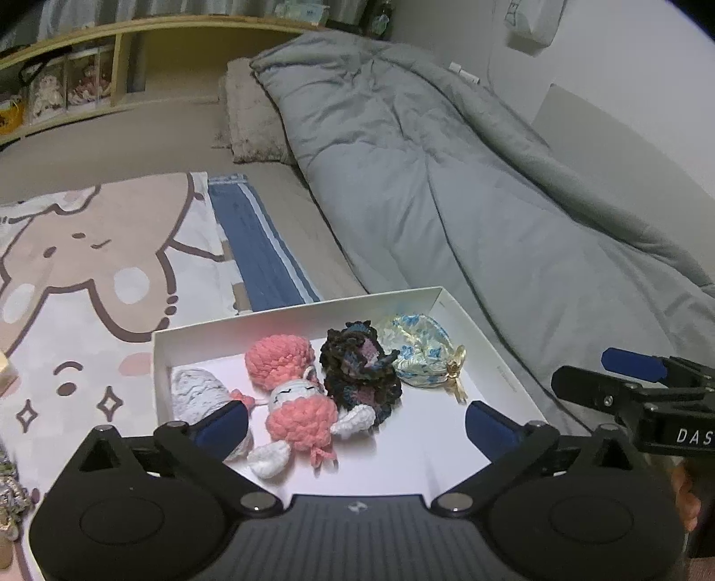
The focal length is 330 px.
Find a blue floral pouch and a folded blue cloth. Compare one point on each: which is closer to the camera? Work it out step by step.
Blue floral pouch: pixel (420, 349), depth ≈ 32.9 cm
Folded blue cloth: pixel (259, 246), depth ≈ 42.0 cm
Comparison: 32.9 < 42.0
Answer: blue floral pouch
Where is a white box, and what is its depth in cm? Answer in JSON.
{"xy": [492, 353], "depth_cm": 33.5}
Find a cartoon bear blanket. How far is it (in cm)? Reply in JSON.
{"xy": [90, 277], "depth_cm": 30.5}
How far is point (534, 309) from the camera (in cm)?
32.2
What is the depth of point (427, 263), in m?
0.41
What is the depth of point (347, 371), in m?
0.27
